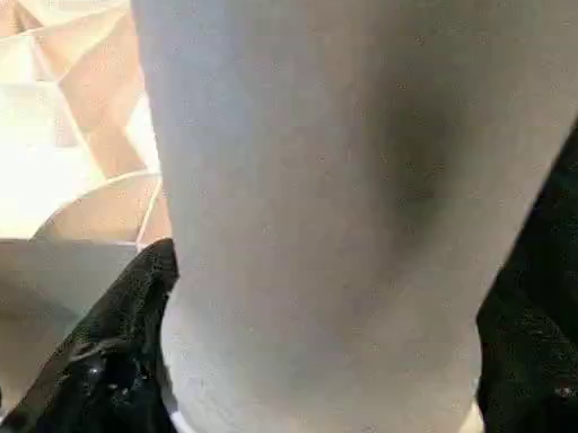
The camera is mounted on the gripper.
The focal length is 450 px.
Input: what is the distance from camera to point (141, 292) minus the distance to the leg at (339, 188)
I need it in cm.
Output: 3.6 centimeters
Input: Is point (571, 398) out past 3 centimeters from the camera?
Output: yes
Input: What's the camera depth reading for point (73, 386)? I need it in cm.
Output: 6.4 centimeters
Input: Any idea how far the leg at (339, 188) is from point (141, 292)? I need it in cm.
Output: 5.1 centimeters
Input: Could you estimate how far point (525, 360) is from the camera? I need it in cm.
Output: 7.1 centimeters
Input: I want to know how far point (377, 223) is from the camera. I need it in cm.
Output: 4.8 centimeters
